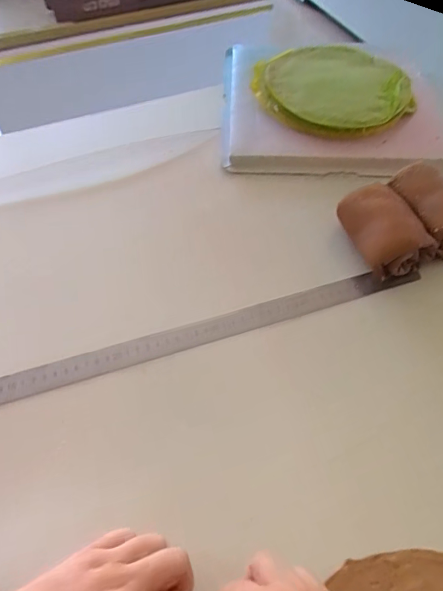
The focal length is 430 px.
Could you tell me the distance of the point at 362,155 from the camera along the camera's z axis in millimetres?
584

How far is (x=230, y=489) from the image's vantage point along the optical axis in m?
0.403

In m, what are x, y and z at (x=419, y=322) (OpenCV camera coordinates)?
(0.210, 0.028, 0.460)

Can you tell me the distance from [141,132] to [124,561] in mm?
612

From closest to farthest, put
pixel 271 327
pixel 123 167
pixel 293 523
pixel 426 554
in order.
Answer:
pixel 426 554 < pixel 293 523 < pixel 271 327 < pixel 123 167

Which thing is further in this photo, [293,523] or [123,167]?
[123,167]

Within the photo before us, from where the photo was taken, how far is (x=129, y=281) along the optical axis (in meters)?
0.633

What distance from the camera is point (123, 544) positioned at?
30.4 centimetres

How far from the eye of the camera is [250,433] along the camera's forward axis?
422 mm

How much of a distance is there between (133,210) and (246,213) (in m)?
0.153

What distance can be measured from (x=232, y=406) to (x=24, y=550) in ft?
0.711

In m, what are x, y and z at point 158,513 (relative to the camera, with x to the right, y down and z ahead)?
(-0.057, 0.198, 0.395)

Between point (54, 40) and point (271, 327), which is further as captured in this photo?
point (54, 40)

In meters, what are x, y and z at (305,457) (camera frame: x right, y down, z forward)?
(0.079, 0.153, 0.411)

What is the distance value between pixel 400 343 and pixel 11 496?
397 mm

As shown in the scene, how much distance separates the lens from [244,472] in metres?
0.409

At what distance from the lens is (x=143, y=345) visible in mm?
432

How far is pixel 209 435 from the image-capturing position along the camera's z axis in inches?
16.50

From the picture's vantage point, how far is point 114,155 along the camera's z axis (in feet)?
1.904

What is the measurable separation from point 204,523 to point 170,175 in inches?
16.01

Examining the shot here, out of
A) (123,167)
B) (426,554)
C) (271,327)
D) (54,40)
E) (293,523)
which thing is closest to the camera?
(426,554)

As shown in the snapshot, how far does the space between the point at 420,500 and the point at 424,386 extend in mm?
106

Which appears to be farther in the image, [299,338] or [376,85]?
[376,85]
